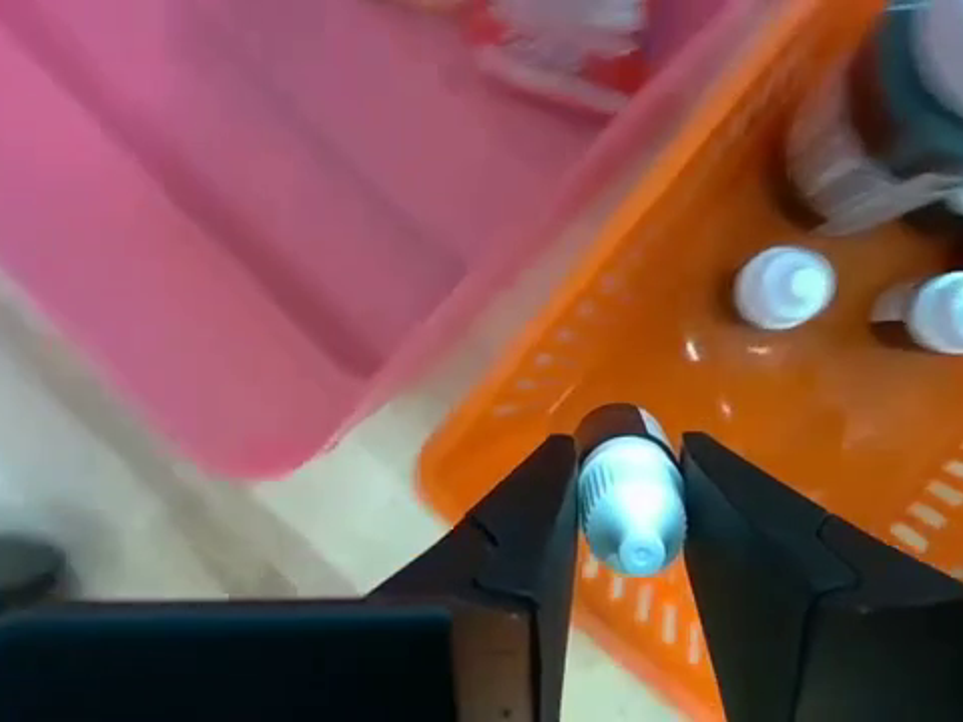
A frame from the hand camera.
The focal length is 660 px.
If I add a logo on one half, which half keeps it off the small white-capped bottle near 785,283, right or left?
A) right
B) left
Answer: B)
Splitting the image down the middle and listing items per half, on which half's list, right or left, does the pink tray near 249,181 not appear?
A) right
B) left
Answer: A)
